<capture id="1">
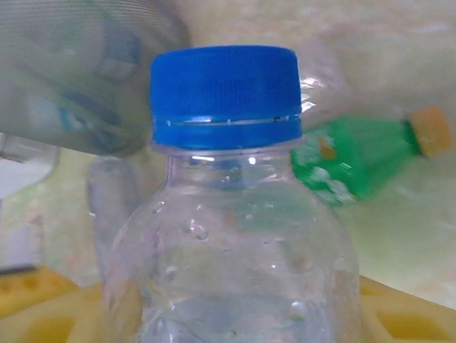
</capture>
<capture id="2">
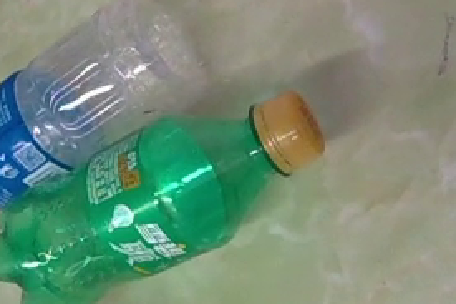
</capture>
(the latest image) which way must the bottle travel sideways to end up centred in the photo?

right

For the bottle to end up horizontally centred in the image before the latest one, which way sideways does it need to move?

left

